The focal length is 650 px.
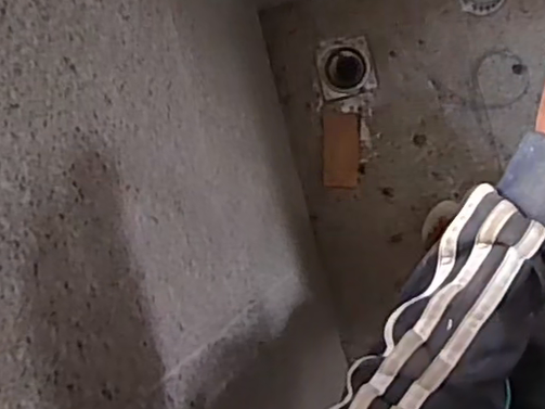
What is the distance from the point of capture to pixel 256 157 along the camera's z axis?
3.473ft

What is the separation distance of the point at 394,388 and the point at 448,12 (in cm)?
108.6

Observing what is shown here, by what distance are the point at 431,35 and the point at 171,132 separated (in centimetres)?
78.3

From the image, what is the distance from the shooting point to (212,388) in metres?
0.66

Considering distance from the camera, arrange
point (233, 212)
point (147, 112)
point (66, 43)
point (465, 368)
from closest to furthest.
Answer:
point (465, 368)
point (66, 43)
point (147, 112)
point (233, 212)

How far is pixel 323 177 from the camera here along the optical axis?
4.557 feet

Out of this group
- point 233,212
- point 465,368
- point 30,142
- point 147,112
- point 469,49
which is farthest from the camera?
point 469,49

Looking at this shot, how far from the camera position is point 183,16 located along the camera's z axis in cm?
86.9

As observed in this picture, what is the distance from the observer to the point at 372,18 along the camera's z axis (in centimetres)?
133.9

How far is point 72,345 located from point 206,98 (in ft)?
1.60

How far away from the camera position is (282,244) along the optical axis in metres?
1.08

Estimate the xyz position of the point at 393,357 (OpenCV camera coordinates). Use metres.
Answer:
(0.069, 0.086, 0.372)

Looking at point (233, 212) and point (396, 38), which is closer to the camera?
point (233, 212)

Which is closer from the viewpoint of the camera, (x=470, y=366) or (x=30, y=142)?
(x=470, y=366)

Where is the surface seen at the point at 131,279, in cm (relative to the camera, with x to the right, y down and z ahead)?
(-11.3, 6.0, 54.4)

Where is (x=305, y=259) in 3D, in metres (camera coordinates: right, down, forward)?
(0.066, 0.111, 1.331)

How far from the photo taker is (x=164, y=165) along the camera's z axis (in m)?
0.67

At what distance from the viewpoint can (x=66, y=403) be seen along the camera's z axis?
0.42m

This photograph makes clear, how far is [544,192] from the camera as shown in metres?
0.35

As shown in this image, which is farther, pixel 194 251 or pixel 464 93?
pixel 464 93

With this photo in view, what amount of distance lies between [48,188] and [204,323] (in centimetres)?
26.5

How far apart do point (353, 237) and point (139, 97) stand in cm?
80.1

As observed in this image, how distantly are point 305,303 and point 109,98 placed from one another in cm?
68.6
